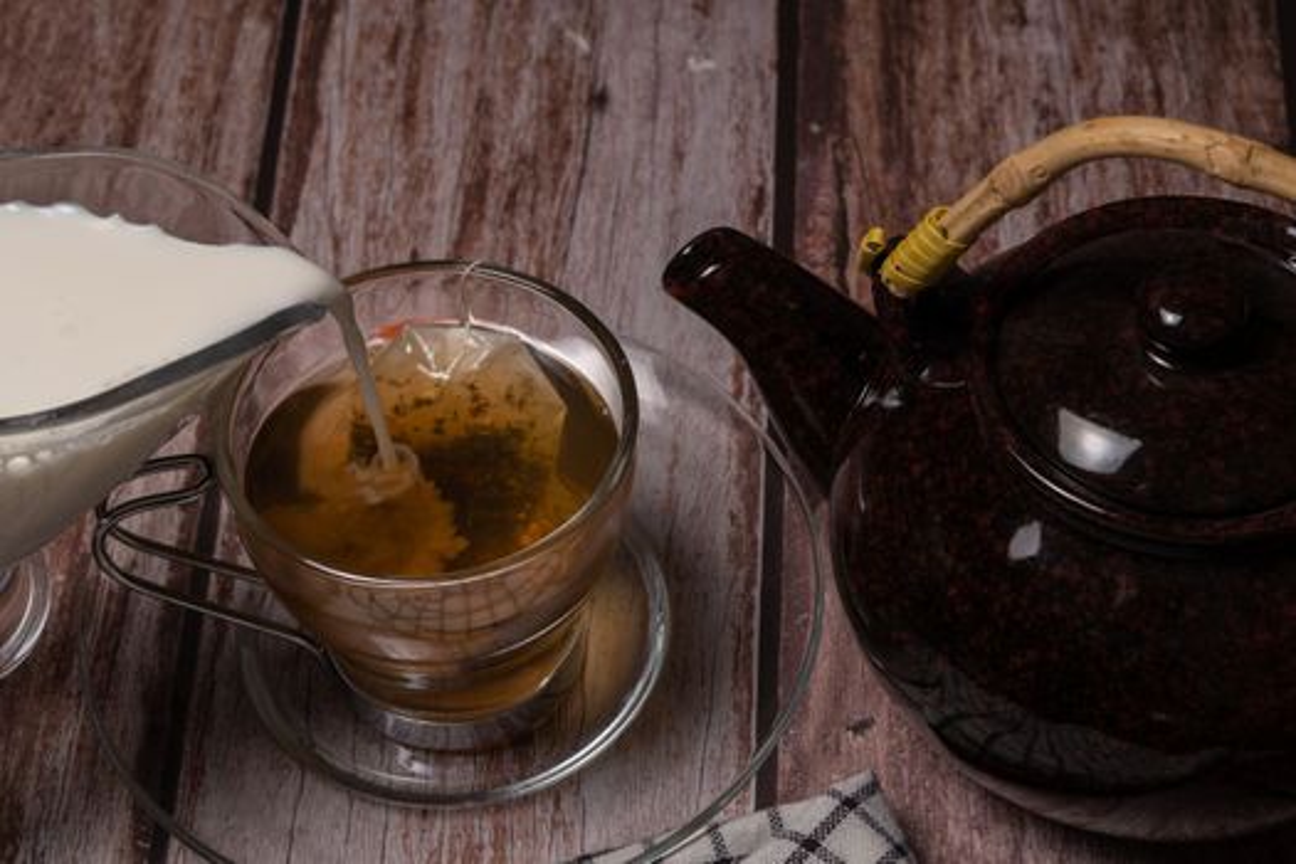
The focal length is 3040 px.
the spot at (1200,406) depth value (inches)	22.4
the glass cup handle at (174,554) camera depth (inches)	25.7
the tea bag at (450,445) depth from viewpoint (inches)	25.8
